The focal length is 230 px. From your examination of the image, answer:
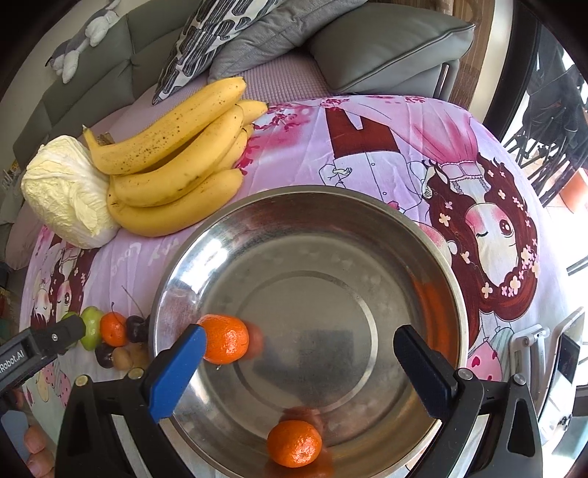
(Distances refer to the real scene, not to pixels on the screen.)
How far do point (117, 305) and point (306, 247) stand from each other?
221 millimetres

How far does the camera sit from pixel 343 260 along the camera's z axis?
7.15 inches

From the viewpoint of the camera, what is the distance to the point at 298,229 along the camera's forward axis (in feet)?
0.629

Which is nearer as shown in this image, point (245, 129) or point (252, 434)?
point (252, 434)

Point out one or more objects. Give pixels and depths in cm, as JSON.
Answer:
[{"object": "pan", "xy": [330, 331], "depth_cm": 16.3}]

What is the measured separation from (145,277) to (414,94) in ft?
1.677

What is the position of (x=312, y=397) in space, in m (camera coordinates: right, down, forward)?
(0.011, 0.103, 0.146)

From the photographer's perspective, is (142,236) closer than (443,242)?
No

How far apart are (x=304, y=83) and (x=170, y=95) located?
1.055 feet

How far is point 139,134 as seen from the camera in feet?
0.497

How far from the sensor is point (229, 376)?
157 millimetres

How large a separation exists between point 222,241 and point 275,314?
0.246ft

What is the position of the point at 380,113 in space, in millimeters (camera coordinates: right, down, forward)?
(115, -205, 255)

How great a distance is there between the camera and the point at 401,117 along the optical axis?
0.810 ft

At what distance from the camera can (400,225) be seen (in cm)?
15.4

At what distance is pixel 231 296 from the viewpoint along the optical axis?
0.600 feet

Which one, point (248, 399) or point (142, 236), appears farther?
point (142, 236)

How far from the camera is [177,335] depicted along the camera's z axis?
0.160 m
